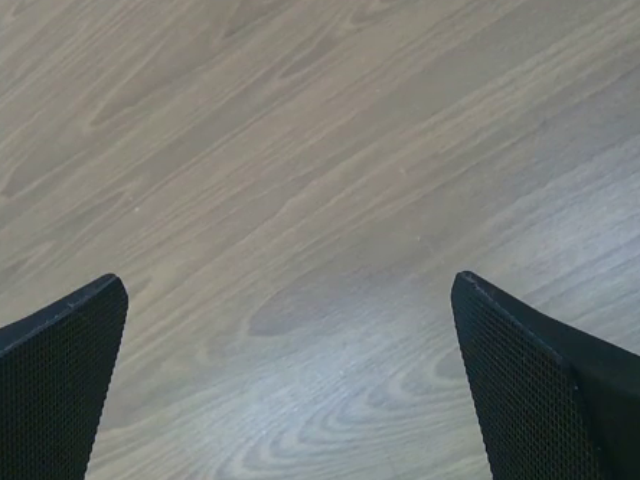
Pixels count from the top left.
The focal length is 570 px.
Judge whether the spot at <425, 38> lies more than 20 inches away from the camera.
nope
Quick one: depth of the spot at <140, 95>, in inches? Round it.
I'd estimate 17 inches.
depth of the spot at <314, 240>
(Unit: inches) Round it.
About 13 inches from the camera.
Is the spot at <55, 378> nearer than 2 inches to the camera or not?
nope
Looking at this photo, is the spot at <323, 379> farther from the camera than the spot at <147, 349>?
nope
